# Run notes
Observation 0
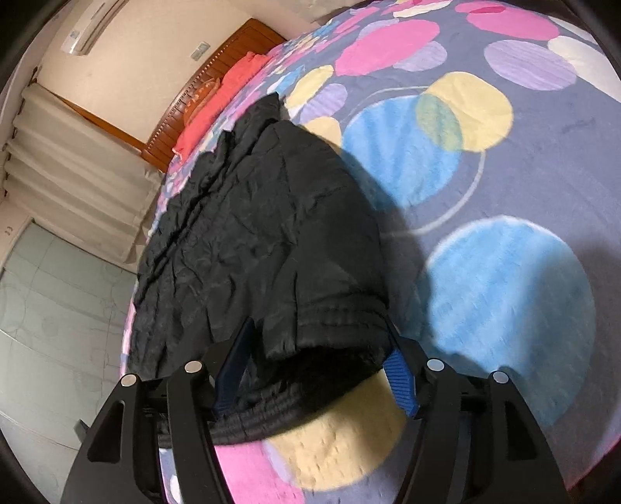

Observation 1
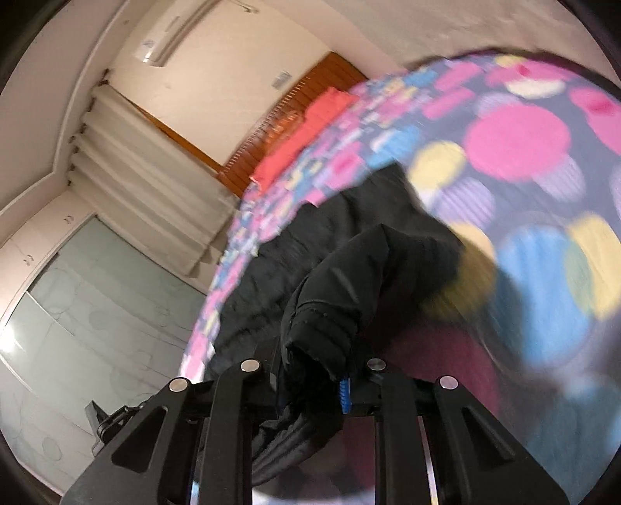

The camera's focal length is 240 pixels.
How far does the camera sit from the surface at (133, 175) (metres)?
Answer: 1.738
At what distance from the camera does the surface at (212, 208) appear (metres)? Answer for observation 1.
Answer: 2.017
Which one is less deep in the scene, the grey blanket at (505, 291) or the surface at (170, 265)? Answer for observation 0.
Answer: grey blanket at (505, 291)
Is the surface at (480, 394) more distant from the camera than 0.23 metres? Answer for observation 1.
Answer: Nope.
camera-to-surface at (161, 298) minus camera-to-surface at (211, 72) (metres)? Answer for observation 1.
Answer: 0.798
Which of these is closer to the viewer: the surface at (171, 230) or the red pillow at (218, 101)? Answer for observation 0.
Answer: surface at (171, 230)
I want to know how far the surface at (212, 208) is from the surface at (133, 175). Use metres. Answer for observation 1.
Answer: 0.945
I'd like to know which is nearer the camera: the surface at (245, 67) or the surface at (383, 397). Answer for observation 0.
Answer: surface at (383, 397)
